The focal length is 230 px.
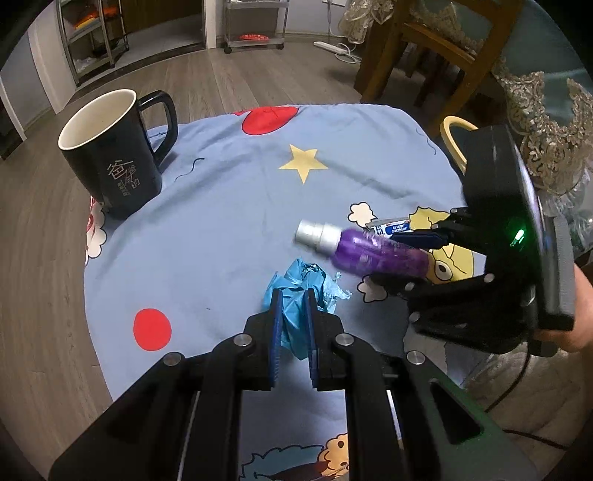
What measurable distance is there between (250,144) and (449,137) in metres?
0.322

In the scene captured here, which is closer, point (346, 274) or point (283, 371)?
point (283, 371)

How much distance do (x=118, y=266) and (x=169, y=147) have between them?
13.6cm

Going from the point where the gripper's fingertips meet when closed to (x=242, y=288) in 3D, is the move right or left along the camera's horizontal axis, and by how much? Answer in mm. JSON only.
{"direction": "left", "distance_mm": 42}

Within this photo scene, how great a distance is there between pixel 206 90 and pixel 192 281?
0.840m

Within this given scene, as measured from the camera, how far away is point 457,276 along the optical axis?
21.3 cm

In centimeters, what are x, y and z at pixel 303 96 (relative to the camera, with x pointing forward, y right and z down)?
(71.5, 3.5, -53.6)

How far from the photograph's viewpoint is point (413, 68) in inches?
40.10

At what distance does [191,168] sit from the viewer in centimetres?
22.2

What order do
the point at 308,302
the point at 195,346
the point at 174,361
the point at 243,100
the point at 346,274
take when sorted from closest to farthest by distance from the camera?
the point at 174,361, the point at 308,302, the point at 195,346, the point at 346,274, the point at 243,100

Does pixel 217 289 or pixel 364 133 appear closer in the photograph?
pixel 217 289

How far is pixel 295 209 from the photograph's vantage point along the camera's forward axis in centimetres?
22.3

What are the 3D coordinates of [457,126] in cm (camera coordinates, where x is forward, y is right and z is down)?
(34.4, 34.9, -24.6)

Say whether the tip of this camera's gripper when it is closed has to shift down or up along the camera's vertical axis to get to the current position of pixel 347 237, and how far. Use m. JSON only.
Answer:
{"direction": "up", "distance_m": 0.039}

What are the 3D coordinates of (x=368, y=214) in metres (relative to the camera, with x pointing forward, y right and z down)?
(0.233, 0.080, -0.029)

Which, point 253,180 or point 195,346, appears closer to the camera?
point 195,346

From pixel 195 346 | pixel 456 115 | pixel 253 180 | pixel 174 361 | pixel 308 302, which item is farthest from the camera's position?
pixel 456 115

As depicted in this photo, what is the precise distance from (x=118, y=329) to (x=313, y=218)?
0.215 meters

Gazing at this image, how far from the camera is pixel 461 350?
0.570 feet

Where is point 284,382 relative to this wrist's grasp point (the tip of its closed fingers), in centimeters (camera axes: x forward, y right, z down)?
(2.4, -0.7, 7.5)

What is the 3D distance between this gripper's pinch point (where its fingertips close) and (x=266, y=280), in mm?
62

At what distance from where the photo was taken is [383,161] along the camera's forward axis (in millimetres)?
267

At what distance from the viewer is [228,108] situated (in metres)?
0.641

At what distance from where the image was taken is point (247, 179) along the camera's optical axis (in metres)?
0.228

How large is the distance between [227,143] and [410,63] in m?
1.604

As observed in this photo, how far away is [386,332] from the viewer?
183mm

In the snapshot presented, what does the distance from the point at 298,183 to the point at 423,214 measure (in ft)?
0.509
